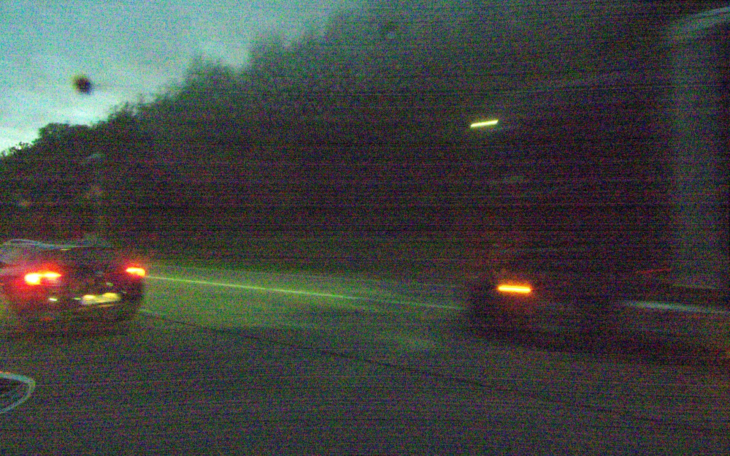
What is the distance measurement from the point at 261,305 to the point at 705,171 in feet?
25.8

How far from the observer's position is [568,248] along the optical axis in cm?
494

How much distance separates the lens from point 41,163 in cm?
7578

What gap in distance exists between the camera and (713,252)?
4.22 meters

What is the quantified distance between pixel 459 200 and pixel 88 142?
2868 inches

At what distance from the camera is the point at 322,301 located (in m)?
9.12

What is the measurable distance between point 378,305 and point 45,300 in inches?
231

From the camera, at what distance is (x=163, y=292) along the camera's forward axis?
544cm

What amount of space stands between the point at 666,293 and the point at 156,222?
141 ft

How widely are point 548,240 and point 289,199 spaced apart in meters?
26.4

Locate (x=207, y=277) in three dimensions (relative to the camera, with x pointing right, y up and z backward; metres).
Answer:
(-6.16, -1.59, -14.57)

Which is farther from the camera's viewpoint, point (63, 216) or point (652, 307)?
point (63, 216)

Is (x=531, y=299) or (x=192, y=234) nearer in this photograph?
(x=531, y=299)

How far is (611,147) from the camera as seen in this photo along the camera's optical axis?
15.6 feet

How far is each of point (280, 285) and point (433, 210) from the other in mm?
10916

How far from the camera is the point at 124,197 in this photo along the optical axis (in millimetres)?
40055

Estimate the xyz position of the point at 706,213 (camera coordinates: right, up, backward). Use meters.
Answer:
(3.85, 0.23, -4.21)

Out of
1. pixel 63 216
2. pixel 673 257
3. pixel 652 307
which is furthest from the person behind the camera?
pixel 63 216

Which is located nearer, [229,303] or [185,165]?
[229,303]

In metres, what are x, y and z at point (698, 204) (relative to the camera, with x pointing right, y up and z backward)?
(3.80, 0.34, -4.26)

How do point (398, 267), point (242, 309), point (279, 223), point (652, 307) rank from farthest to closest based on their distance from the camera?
point (279, 223) → point (398, 267) → point (242, 309) → point (652, 307)

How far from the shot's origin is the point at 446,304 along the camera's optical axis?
8610 millimetres

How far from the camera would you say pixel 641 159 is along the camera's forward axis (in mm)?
4503
